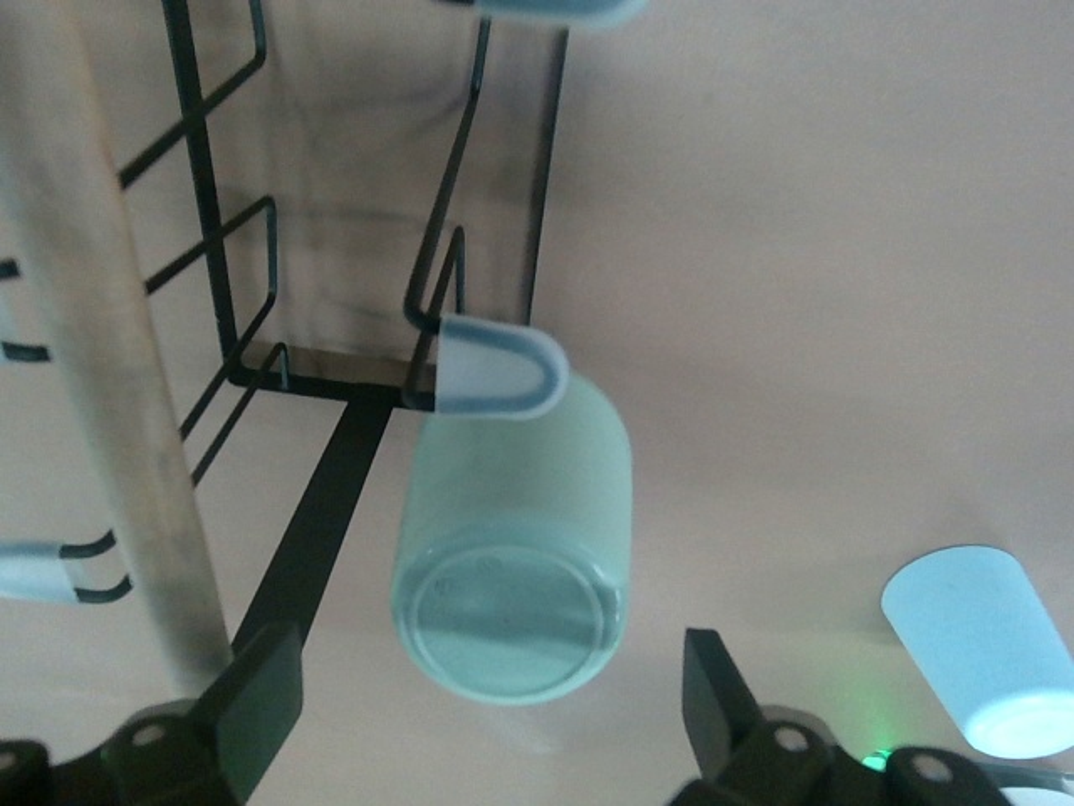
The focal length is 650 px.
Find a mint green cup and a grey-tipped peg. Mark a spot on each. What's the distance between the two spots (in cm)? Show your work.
Mint green cup: pixel (512, 554), depth ~ 17.0 cm
Grey-tipped peg: pixel (495, 368), depth ~ 12.1 cm
Offset in the image plane ~ 4.6 cm
Depth offset = 17.0 - 12.1 = 4.9 cm
Total distance = sqrt(offset in the image plane**2 + depth offset**2) = sqrt(4.6**2 + 4.9**2) = 6.7 cm
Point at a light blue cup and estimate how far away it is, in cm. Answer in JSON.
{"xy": [984, 647], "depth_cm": 31.5}
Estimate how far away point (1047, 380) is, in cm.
29.1
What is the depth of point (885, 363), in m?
0.289
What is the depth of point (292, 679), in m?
0.145
